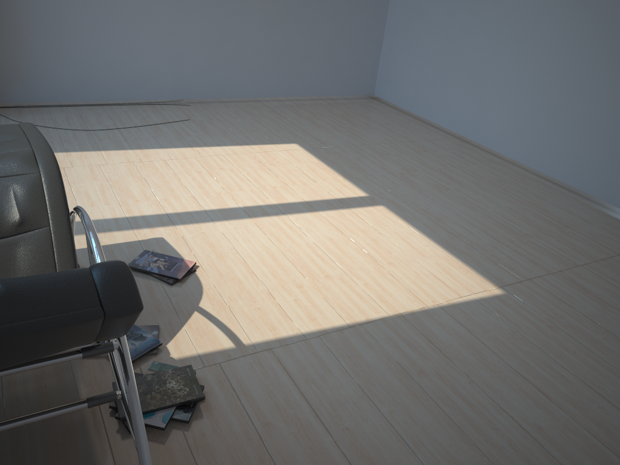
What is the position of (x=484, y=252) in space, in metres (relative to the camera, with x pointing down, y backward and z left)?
(0.13, -3.52, -1.14)

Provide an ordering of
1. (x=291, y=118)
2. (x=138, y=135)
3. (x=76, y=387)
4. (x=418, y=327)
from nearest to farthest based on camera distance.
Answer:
(x=76, y=387), (x=418, y=327), (x=138, y=135), (x=291, y=118)

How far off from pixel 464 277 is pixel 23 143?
2443 mm

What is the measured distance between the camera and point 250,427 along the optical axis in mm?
2037

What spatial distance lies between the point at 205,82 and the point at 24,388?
172 inches

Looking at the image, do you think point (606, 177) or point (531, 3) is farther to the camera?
point (531, 3)

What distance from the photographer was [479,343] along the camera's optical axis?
2.65 metres

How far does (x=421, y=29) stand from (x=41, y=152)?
4.88 meters

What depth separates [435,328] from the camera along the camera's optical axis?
2.72 m

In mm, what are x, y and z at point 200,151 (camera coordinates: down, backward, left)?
(-688, -4570, 935)

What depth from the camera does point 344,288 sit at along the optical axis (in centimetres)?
295

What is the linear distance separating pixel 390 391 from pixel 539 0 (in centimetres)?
405

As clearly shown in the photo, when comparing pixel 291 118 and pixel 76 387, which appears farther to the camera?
pixel 291 118

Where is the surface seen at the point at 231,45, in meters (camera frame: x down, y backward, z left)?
(-2.02, -5.79, 0.85)

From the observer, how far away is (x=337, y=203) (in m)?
3.94

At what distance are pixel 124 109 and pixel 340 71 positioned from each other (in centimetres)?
266

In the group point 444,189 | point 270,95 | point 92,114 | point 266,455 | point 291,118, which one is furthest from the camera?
point 270,95

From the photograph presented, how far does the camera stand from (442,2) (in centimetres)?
575

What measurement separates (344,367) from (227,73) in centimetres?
437

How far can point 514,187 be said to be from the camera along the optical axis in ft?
15.3

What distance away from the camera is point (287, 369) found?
234 cm

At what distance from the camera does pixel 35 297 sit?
3.55ft

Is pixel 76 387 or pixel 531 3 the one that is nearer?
pixel 76 387
